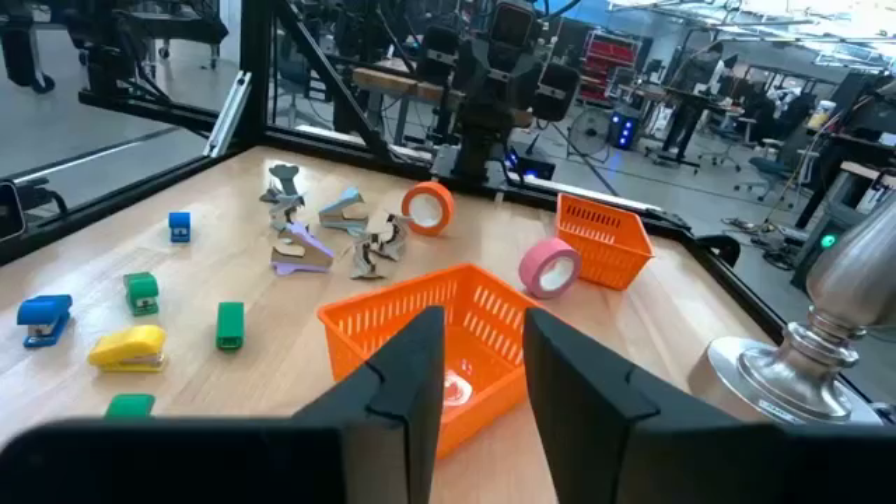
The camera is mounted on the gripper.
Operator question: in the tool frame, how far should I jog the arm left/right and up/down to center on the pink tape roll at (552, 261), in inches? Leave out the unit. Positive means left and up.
[-3.7, -4.4]
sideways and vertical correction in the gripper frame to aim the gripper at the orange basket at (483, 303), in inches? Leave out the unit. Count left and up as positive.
[-0.8, -4.6]
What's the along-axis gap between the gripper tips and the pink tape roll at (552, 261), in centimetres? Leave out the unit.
32.1
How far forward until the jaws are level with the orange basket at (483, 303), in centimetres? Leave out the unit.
24.3
